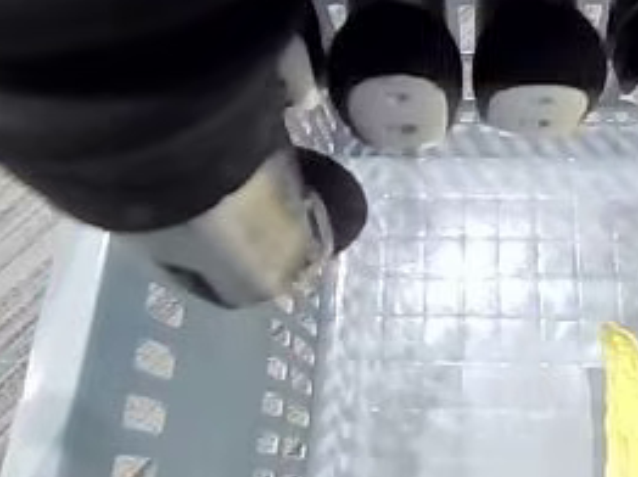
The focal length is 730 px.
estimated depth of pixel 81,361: 195 mm.
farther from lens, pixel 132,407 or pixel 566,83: Pixel 132,407.
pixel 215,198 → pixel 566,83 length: 47 mm.
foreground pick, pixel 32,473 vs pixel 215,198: Pixel 215,198.
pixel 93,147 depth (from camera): 66 mm.
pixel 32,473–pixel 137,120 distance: 139 mm.
